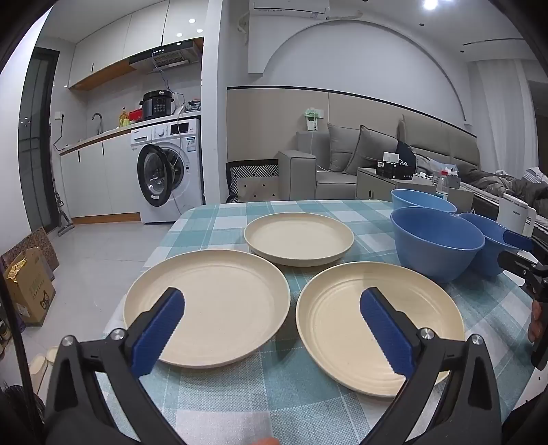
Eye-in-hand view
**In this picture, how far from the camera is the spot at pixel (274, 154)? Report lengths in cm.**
The depth of the spot at pixel (274, 154) is 206.6 cm.

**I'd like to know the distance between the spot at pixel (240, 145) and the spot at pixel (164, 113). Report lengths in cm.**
The distance from the spot at pixel (240, 145) to the spot at pixel (164, 113) is 84.7 cm.

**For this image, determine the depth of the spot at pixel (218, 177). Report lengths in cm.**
Along the camera's viewing axis, the spot at pixel (218, 177) is 161.2 cm out.

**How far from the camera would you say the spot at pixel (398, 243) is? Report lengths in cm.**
In camera coordinates, the spot at pixel (398, 243) has a depth of 26.3 cm.

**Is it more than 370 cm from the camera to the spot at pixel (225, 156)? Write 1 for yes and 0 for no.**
0

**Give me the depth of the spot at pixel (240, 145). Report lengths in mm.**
The camera is separated from the spot at pixel (240, 145) by 2013 mm.

